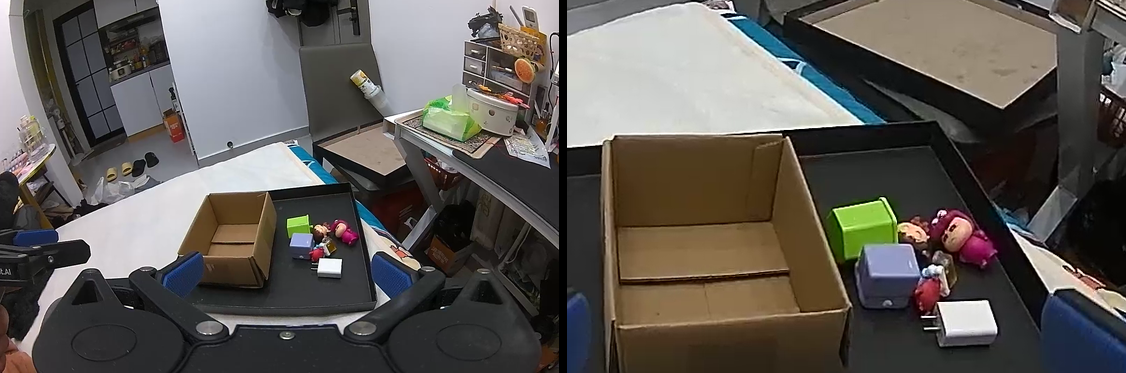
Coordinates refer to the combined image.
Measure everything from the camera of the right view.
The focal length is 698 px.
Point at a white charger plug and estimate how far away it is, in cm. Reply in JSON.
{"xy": [966, 325], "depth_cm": 56.1}
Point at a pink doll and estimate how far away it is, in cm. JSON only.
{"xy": [966, 238], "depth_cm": 63.7}
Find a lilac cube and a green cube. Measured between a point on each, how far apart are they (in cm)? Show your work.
Lilac cube: at (887, 275), depth ~ 56.3 cm
Green cube: at (863, 228), depth ~ 60.0 cm
Difference in the image plane ~ 3.8 cm
Depth difference = 60.0 - 56.3 = 3.7 cm
Straight-line distance = sqrt(difference in the image plane**2 + depth difference**2) = sqrt(3.8**2 + 3.7**2) = 5.3 cm
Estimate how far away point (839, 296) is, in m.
0.47
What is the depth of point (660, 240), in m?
0.60
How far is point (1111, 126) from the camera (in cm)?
89.0
